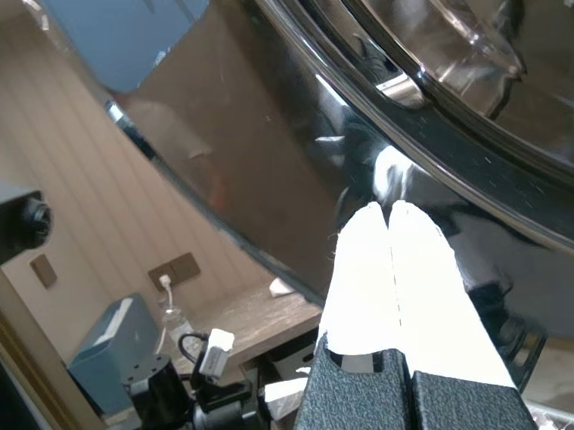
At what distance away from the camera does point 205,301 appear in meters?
1.962

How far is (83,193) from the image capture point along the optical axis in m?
1.918

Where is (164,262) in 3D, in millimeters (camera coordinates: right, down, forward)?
(-470, 183, 1963)

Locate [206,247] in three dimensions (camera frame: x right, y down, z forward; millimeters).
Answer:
(-308, 123, 1935)

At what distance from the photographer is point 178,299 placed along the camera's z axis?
1976 mm

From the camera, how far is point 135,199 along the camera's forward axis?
6.348 feet

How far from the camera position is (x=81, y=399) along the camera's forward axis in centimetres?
144.0

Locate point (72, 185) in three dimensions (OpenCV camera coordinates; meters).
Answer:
(-0.782, -0.107, 1.912)

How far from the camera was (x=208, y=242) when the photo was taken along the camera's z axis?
1.926 m

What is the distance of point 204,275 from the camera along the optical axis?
76.70 inches

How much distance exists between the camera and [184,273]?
194.5 centimetres

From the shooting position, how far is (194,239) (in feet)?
6.347
